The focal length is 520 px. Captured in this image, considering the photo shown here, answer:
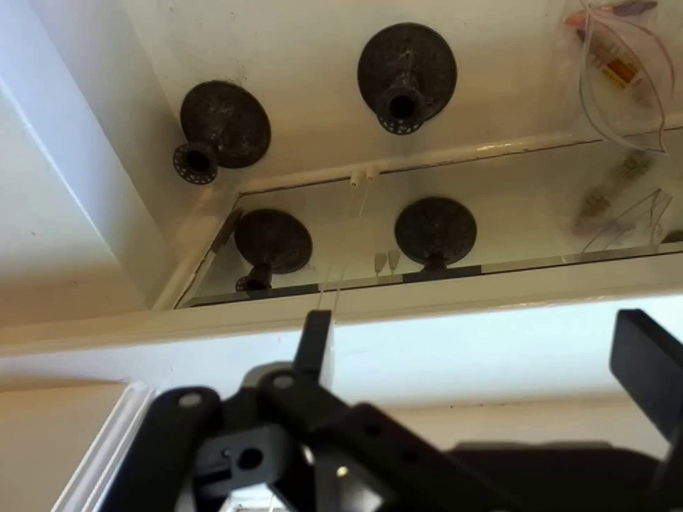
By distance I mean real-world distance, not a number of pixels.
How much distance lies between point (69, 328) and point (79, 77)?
19.9 centimetres

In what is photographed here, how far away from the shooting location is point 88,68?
440 millimetres

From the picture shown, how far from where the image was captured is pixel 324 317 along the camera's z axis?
0.498 feet

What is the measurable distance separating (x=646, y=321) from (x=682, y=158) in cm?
44.8

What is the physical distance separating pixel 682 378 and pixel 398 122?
345mm

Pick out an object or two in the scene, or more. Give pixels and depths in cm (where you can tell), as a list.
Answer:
- mirror (523,192)
- clear bag (629,79)
- tassels (356,177): 55.7 cm

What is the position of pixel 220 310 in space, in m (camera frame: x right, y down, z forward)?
(-0.090, 0.041, 0.398)

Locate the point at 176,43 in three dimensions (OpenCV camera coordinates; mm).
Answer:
(-154, -201, 506)

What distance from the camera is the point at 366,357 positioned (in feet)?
1.052

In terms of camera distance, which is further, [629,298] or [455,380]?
[455,380]

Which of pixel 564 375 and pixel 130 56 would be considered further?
pixel 130 56

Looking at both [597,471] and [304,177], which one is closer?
[597,471]

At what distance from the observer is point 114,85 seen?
469 mm

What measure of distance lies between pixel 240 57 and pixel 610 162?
0.376 meters

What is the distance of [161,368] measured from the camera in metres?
0.354

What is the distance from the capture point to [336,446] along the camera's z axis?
3.50 inches

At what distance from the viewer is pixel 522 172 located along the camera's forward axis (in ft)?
1.724

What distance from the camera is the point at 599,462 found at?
8.9 cm
